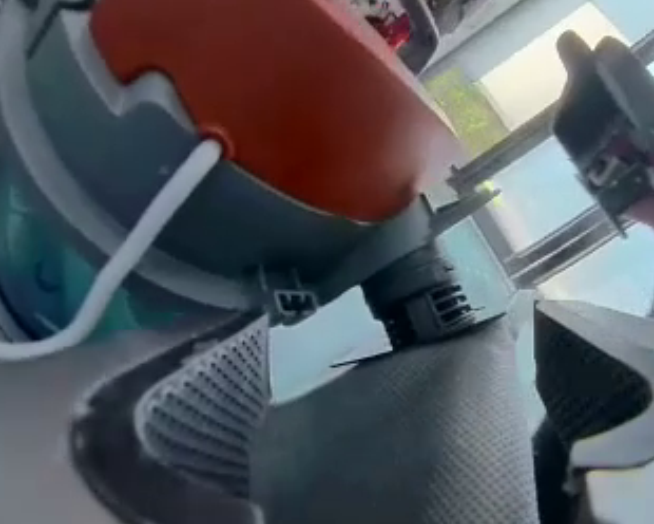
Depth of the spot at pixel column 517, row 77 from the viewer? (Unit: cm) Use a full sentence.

The distance between the lens and the spot at pixel column 517, row 77 is 178.5 centimetres.

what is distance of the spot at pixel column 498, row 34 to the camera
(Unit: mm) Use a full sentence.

Along the camera's viewing axis, the spot at pixel column 498, row 34 is 1797 millimetres out.

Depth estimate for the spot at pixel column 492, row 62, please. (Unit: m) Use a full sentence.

The spot at pixel column 492, row 62 has a depth from the camera of 1.877 metres.

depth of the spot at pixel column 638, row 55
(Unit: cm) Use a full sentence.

Seen from the camera, the spot at pixel column 638, row 55 lies at a depth of 118.2 centimetres.

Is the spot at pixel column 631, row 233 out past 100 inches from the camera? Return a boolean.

false

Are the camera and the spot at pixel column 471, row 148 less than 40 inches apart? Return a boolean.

false

